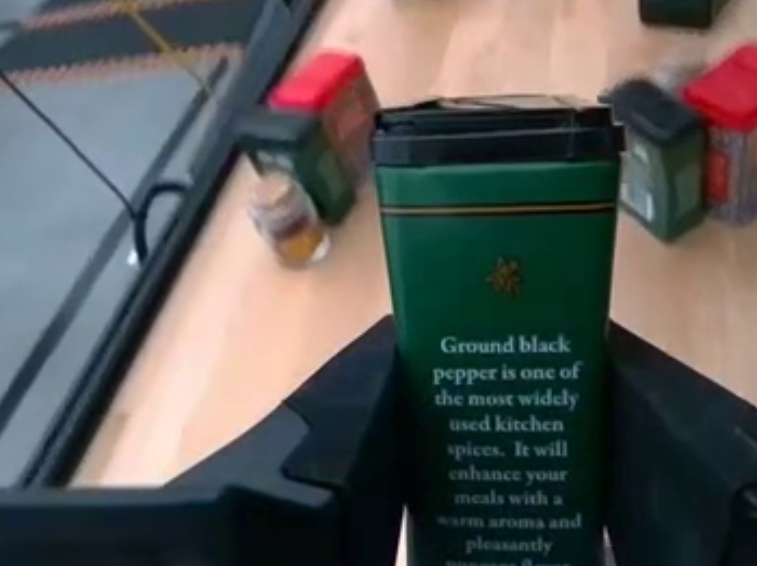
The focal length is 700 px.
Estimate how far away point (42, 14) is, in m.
3.402
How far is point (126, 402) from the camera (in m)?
0.441
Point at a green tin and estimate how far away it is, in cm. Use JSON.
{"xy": [498, 176], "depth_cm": 8.0}
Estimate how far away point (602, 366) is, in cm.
8.6
